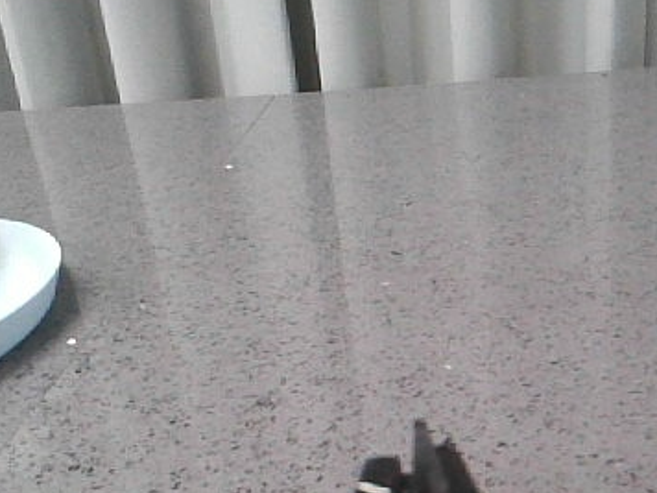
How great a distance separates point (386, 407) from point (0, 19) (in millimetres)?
612

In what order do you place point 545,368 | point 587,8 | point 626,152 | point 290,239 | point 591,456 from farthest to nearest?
point 587,8, point 626,152, point 290,239, point 545,368, point 591,456

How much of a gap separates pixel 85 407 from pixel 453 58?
50.6 cm

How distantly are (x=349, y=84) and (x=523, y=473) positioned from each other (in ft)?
1.831

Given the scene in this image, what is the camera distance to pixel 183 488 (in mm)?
278

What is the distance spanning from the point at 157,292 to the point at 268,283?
1.98 inches

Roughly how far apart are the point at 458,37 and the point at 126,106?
0.286m

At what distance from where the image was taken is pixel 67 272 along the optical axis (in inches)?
17.80

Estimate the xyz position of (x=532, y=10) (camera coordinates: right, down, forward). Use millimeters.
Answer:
(168, -194, 743)

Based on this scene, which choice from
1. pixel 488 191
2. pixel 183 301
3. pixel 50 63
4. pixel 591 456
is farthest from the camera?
pixel 50 63

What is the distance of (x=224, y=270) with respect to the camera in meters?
0.432

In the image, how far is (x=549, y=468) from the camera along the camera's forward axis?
0.264 metres

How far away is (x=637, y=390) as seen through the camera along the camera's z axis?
29.5 cm

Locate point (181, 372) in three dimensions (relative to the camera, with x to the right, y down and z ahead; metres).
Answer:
(-0.055, 0.047, 0.346)

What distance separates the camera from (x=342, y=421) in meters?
0.300

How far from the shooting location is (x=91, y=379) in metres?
0.349

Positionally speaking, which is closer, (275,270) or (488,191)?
(275,270)

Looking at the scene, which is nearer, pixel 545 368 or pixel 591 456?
pixel 591 456

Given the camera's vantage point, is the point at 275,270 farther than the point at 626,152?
No

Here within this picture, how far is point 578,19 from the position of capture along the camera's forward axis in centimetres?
72.7

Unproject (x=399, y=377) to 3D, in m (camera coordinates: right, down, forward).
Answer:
(0.025, 0.047, 0.322)

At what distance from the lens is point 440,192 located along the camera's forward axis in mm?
502
